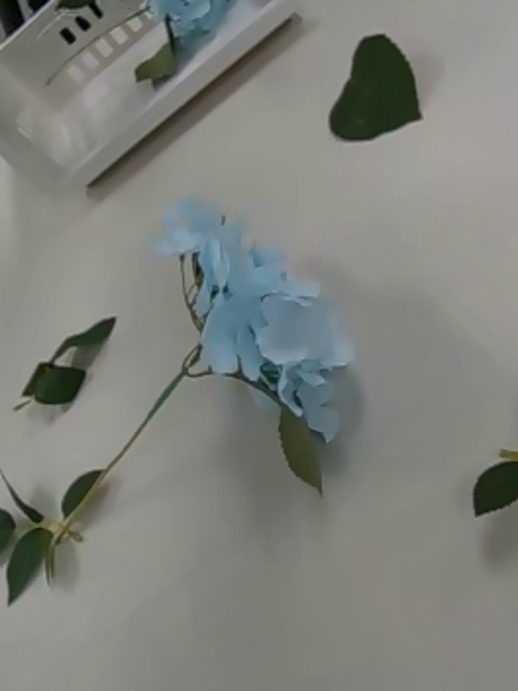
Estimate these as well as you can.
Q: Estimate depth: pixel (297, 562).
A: The depth is 17.8 in.
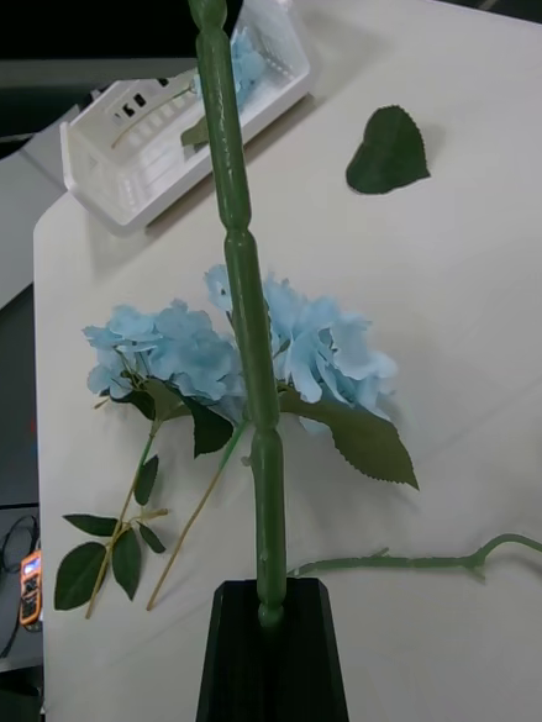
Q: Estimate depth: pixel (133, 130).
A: The depth is 32.2 in.
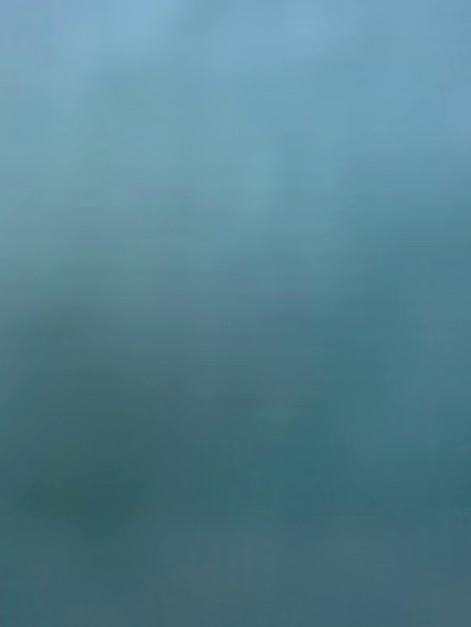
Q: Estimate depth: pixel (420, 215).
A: The depth is 3.6 in.
